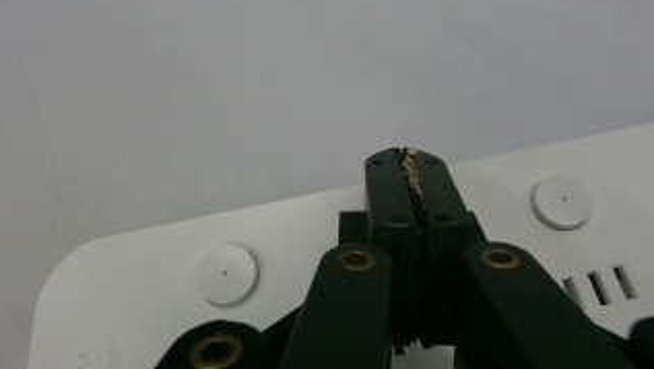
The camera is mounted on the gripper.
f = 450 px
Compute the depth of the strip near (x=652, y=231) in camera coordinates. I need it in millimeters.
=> 103 mm
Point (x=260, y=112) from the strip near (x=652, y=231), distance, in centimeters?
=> 12.6 cm
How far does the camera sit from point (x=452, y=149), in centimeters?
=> 15.1 cm
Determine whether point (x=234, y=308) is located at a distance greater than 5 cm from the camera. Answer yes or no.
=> yes
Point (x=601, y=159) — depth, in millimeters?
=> 112 mm
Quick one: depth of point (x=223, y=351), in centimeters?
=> 6.0 cm
